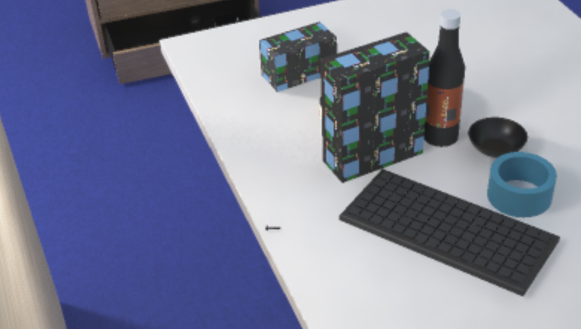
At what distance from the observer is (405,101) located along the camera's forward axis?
4.683ft

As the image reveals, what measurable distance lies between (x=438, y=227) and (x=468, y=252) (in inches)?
2.69

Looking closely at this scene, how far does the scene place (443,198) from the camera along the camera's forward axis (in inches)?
55.15

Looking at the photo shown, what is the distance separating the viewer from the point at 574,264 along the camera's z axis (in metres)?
1.30

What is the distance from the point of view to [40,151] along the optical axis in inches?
102.11

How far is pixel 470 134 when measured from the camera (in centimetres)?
150.1

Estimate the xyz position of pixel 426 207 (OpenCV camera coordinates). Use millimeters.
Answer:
(207, 65, 1387)

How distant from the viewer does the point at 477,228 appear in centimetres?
134.6

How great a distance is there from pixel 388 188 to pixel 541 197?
0.762 feet

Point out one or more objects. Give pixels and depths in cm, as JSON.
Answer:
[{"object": "box", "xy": [373, 106], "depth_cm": 140.0}, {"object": "bowl", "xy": [496, 136], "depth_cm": 153.4}]

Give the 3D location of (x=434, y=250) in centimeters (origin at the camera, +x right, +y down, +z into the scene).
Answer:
(20.8, 12.5, 131.9)

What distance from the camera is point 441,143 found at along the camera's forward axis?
1522mm

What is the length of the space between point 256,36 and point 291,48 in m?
0.20

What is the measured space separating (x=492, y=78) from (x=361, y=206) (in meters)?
0.44

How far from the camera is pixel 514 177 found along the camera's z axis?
144.9 centimetres
